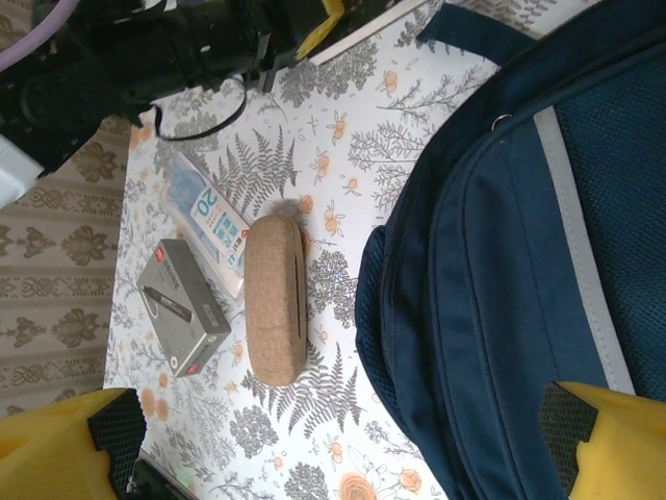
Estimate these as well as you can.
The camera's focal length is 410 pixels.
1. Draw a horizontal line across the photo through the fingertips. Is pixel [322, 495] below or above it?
below
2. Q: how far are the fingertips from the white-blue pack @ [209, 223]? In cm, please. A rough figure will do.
43 cm
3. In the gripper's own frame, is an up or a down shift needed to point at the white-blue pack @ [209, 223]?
down
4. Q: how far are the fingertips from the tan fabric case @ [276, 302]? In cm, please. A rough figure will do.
28 cm
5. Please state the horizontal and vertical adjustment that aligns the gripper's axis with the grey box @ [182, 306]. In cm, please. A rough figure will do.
17 cm to the left, then 18 cm down
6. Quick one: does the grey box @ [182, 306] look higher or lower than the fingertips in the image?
higher
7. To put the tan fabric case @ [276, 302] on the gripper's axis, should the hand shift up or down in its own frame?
down
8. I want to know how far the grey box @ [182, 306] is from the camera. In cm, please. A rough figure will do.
46 cm
